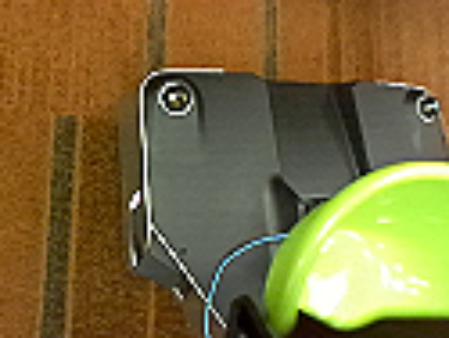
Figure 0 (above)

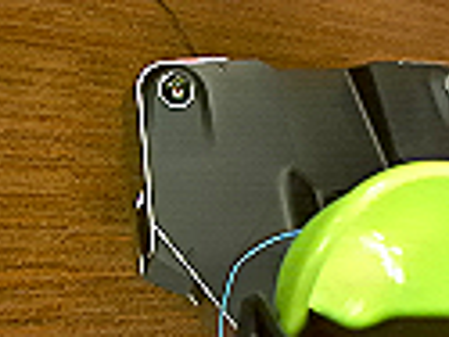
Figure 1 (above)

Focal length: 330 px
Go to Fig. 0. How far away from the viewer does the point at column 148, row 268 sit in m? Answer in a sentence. The point at column 148, row 268 is at a depth of 0.450 m.
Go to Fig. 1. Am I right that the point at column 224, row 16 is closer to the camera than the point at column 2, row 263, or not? nope
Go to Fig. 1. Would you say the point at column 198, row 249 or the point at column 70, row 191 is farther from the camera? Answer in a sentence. Between the point at column 198, row 249 and the point at column 70, row 191, the greater distance from the camera belongs to the point at column 70, row 191.
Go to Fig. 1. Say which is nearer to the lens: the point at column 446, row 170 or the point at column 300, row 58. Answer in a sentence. The nearer to the camera, of the point at column 446, row 170 and the point at column 300, row 58, is the point at column 446, row 170.
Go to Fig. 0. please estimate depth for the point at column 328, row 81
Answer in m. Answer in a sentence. The depth at the point at column 328, row 81 is 1.006 m.
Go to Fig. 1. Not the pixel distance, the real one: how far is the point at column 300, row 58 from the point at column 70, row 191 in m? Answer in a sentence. Between the point at column 300, row 58 and the point at column 70, row 191, the distance is 0.658 m.
